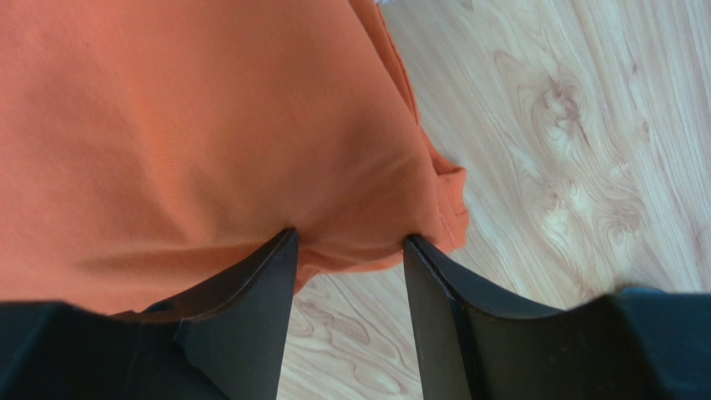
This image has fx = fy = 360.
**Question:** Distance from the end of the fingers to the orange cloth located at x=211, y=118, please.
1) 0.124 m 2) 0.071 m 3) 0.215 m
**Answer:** 2

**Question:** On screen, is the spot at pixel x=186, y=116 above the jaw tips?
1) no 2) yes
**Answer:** 2

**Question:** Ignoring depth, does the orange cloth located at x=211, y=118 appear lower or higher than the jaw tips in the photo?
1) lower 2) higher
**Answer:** 2

